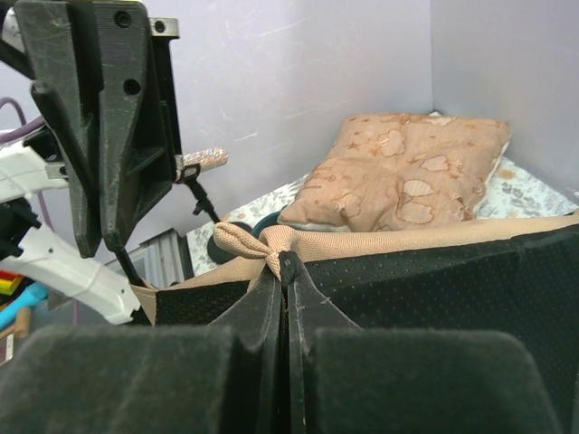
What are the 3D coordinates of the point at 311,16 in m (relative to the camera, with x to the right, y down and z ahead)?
(0.043, -0.402, 0.694)

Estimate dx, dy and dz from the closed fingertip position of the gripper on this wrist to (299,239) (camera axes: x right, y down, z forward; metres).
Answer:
(0.006, -0.011, 0.009)

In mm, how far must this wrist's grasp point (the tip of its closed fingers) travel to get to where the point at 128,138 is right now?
97

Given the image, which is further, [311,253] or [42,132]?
[42,132]

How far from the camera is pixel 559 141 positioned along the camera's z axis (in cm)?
61.5

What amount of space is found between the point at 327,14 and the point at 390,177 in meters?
0.35

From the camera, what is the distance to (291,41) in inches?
28.08

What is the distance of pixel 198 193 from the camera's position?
681 mm

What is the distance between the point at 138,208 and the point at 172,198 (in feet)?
2.24

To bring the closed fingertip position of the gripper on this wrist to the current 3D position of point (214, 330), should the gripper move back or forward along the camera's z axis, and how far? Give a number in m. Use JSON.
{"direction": "back", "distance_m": 0.114}

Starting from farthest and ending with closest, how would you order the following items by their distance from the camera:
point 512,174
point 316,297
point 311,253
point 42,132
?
point 512,174, point 42,132, point 311,253, point 316,297

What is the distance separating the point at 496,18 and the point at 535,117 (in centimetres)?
19.0

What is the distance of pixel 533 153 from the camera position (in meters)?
0.68

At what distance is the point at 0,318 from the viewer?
2.715 feet

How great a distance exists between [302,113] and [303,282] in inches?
30.10

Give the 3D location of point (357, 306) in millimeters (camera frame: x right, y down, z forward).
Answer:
(31, 39, 160)

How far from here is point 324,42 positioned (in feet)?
2.41

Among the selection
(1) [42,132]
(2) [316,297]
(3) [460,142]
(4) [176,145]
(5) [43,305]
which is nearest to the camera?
(2) [316,297]

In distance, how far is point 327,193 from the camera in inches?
25.57

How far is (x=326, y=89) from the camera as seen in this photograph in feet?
2.65

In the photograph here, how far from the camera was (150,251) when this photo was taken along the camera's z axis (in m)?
0.88

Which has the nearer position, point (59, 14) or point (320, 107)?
point (59, 14)

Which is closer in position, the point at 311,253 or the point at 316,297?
the point at 316,297

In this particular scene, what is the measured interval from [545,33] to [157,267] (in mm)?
865

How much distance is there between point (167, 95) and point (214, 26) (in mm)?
524

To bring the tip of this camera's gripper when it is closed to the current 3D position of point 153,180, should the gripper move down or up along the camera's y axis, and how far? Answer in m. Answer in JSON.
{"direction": "up", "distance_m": 0.043}

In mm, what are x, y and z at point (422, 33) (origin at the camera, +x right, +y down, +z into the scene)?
(294, -418, 782)
